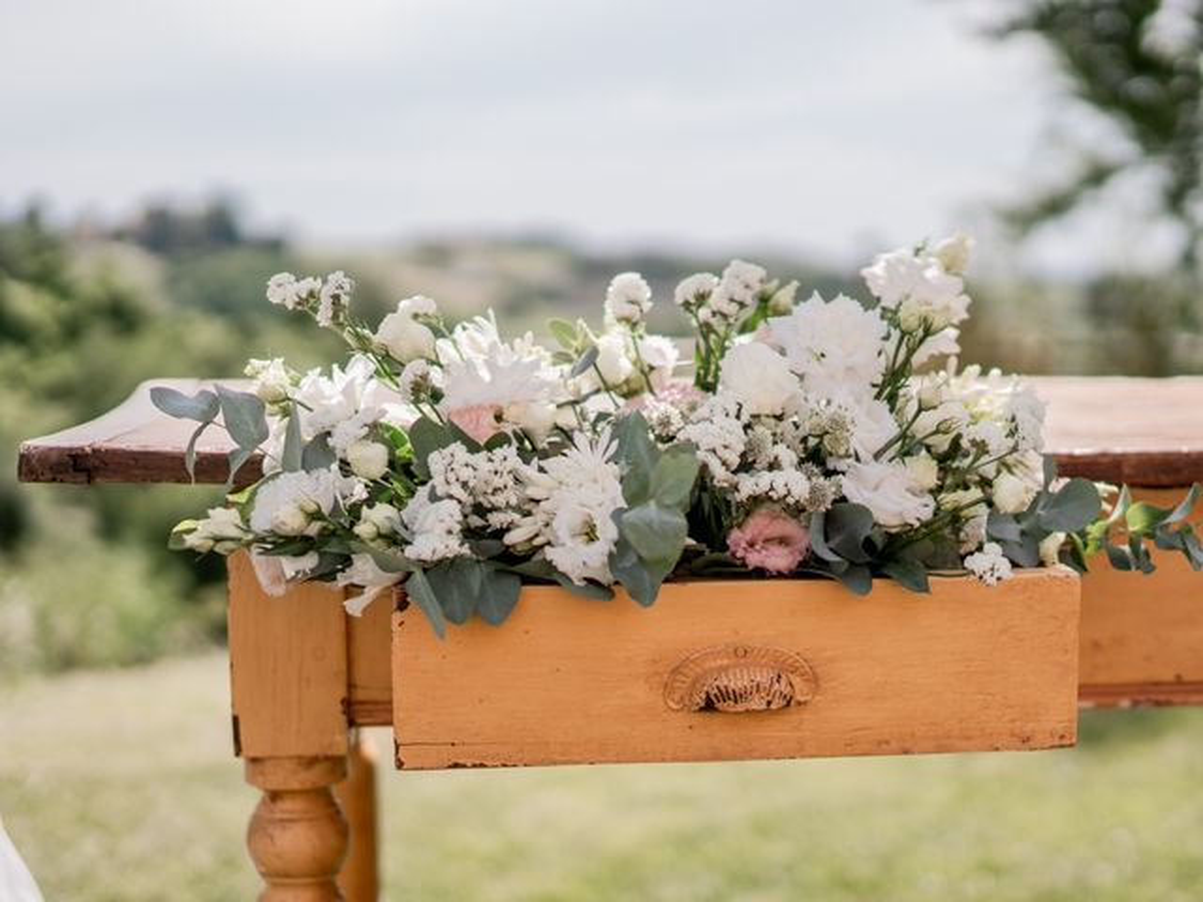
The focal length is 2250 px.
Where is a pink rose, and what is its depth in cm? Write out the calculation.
Position in the image: (769, 540)
Edges: (728, 538), (809, 544)
Span in the image = sqrt((809 - 728)^2 + (544 - 538)^2) = 81 px
Physical span: about 4.9 cm
Depth = focal length * physical span / span in the image = 2250 * 4.9 / 81 = 136.1 cm
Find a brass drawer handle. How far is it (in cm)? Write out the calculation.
Position in the image: (739, 679)
Edges: (664, 684), (814, 677)
Span in the image = sqrt((814 - 664)^2 + (684 - 677)^2) = 150 px
Physical span: about 9.1 cm
Depth = focal length * physical span / span in the image = 2250 * 9.1 / 150 = 136.5 cm
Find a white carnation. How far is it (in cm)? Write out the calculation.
Position in the image: (831, 344)
Edges: (769, 322), (884, 363)
Span in the image = sqrt((884 - 769)^2 + (363 - 322)^2) = 122 px
Physical span: about 7.6 cm
Depth = focal length * physical span / span in the image = 2250 * 7.6 / 122 = 140.2 cm
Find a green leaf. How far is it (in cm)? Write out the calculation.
Position in the image: (636, 457)
Edges: (632, 414), (640, 502)
Span in the image = sqrt((640 - 632)^2 + (502 - 414)^2) = 88 px
Physical span: about 5.2 cm
Depth = focal length * physical span / span in the image = 2250 * 5.2 / 88 = 133.0 cm
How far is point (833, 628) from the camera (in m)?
1.365
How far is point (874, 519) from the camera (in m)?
1.351
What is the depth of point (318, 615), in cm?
148.1
